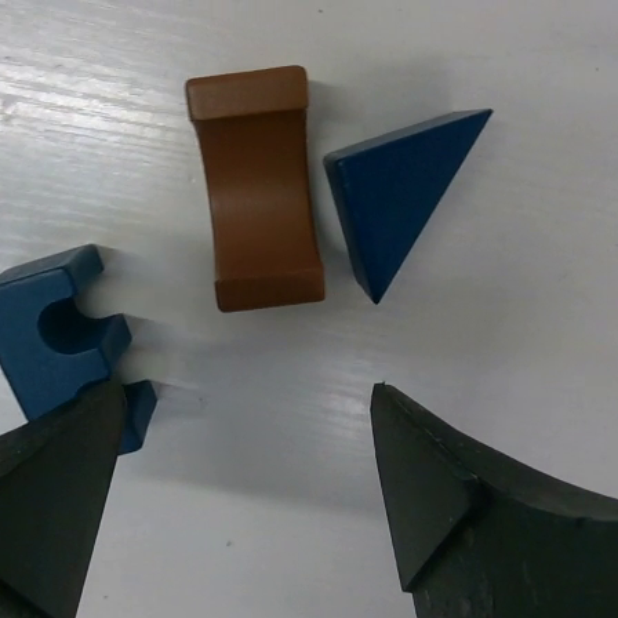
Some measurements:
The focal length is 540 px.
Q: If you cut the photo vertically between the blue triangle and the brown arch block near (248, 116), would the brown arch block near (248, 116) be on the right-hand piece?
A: No
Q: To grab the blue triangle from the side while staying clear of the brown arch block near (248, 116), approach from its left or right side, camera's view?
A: Right
